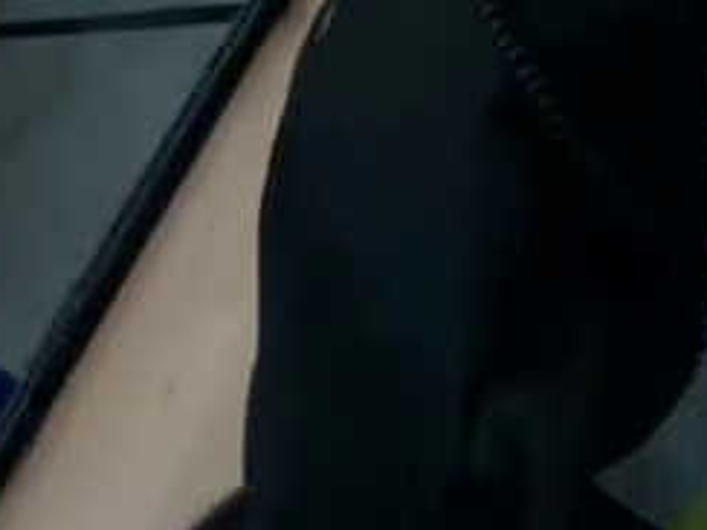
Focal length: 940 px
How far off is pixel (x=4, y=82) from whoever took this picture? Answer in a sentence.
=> The camera is 3.3 meters from pixel (x=4, y=82).
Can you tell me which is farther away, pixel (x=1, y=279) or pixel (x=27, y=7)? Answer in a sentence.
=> Pixel (x=27, y=7) lies farther out.
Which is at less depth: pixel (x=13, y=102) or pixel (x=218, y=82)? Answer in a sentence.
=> Pixel (x=218, y=82) is in front.
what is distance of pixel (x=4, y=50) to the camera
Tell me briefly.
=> Approximately 3.4 meters.
